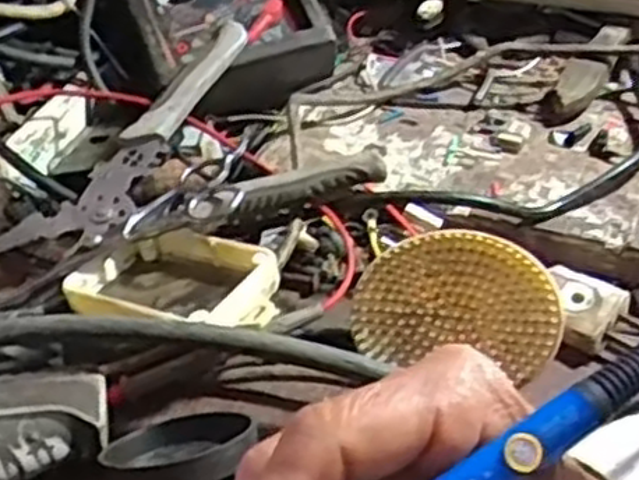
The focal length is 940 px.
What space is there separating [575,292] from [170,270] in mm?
200

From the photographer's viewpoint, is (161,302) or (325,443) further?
(161,302)

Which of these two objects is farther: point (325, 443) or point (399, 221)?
point (399, 221)

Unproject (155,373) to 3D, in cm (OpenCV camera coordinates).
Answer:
(-7.2, 5.9, 42.1)

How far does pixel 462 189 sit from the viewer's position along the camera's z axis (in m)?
0.515

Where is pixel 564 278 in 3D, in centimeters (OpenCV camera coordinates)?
(12.1, 1.9, 46.3)

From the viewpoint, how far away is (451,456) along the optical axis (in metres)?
0.241

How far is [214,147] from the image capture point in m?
0.536

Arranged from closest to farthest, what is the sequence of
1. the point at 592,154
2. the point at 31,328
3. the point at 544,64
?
the point at 31,328 → the point at 592,154 → the point at 544,64

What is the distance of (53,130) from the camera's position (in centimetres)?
53.5

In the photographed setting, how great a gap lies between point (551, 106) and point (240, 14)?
19.9cm

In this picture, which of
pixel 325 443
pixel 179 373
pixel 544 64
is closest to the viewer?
pixel 325 443

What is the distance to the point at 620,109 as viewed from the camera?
0.587 meters

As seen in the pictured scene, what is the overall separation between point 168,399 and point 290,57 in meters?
0.236

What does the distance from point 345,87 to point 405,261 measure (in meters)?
0.202

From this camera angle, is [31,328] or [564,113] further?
[564,113]

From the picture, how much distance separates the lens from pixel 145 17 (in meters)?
0.568

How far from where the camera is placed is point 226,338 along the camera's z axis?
1.293ft

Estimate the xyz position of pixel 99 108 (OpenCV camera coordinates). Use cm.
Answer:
(-12.9, -7.8, 55.8)

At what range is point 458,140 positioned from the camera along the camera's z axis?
549 millimetres

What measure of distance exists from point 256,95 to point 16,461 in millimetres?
290

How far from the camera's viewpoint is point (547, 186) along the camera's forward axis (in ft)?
1.693

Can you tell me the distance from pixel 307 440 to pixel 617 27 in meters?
0.473
